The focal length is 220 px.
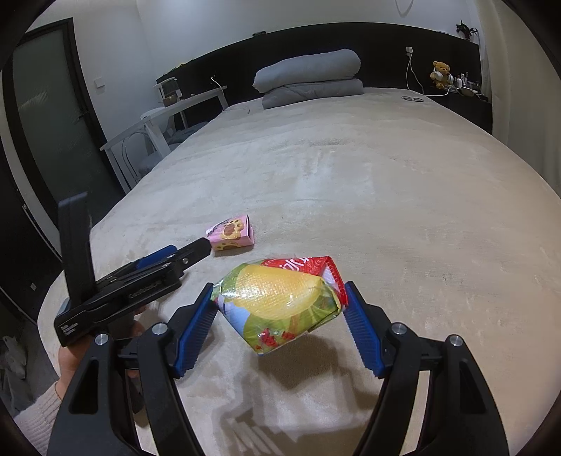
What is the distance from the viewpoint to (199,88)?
60.89 inches

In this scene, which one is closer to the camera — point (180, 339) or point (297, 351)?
point (180, 339)

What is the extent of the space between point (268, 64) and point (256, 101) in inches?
14.01

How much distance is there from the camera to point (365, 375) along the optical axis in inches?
5.96

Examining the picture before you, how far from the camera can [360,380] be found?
0.150 meters

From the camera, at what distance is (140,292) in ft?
0.421

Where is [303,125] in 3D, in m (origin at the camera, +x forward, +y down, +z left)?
(0.628, -0.343, -0.083)

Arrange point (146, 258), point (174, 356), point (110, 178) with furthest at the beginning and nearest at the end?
point (110, 178) → point (146, 258) → point (174, 356)

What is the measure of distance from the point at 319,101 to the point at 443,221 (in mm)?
1035

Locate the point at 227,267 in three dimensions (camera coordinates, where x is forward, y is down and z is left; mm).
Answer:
(273, 45, 65)

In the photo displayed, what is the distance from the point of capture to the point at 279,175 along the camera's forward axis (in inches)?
16.06

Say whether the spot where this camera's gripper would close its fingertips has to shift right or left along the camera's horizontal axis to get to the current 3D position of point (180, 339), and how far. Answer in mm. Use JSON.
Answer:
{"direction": "left", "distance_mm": 38}

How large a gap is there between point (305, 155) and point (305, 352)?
0.387 metres

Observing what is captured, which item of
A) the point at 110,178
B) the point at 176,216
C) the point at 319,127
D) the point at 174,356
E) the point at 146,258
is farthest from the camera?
the point at 110,178

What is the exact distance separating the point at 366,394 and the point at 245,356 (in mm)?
119

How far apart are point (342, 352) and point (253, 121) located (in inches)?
39.50

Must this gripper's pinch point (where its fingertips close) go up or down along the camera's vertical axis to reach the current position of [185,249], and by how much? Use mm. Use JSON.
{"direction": "up", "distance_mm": 21}

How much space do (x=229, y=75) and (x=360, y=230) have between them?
1.851 m

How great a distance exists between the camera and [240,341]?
0.191 metres

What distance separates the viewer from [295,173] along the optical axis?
0.399 meters

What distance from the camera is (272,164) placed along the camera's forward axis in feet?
1.493

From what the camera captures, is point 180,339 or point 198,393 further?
point 198,393

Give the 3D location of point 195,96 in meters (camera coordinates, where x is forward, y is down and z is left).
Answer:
(1.144, -0.905, 0.547)

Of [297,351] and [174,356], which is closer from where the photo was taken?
[174,356]

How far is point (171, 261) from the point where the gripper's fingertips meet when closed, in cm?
8.6

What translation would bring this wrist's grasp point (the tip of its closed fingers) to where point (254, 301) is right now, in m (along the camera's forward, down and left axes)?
(-0.032, -0.004, 0.012)

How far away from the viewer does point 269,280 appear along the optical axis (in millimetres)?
105
